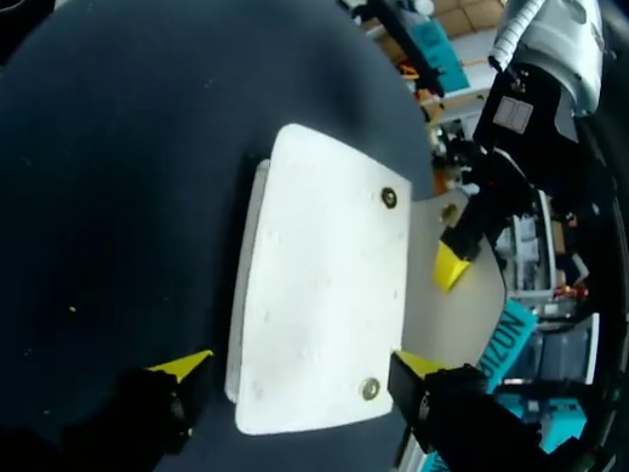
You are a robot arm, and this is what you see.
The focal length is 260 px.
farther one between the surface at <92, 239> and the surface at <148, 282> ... the surface at <148, 282>
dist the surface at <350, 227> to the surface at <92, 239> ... 166mm
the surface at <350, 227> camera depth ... 172mm
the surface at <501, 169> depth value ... 140mm
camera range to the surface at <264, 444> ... 173mm
